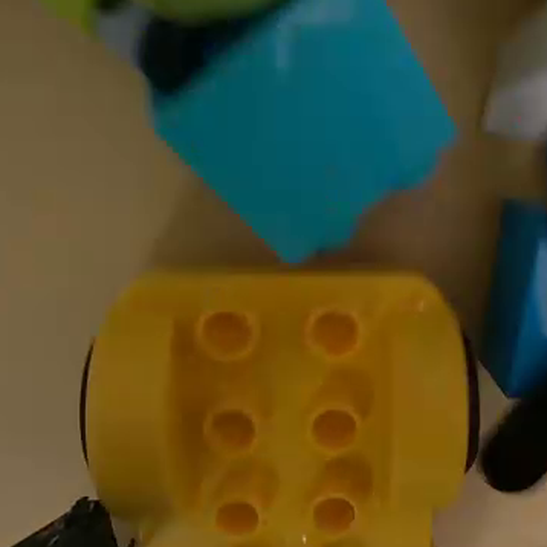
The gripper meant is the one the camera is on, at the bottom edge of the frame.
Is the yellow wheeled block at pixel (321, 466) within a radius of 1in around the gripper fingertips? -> Yes.
